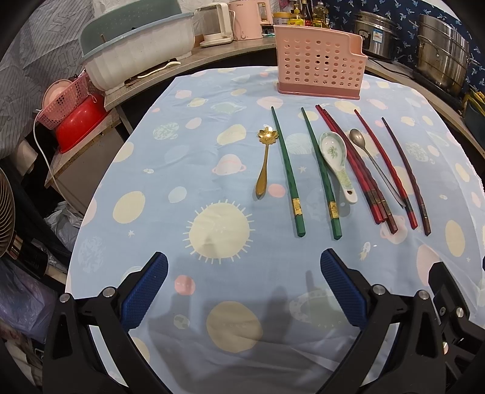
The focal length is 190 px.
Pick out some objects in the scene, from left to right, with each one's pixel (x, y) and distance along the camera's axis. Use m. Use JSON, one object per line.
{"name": "gold flower spoon", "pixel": [267, 136], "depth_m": 0.251}
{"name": "green chopstick", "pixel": [299, 218], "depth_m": 0.175}
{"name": "pink plastic basket", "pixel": [317, 61], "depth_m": 0.262}
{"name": "green chopstick", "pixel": [332, 208], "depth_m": 0.176}
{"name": "white ceramic spoon", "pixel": [332, 148], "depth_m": 0.220}
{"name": "silver metal spoon", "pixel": [355, 136], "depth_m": 0.229}
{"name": "red chopstick", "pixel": [376, 215], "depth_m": 0.162}
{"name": "red chopstick", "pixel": [386, 214], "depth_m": 0.160}

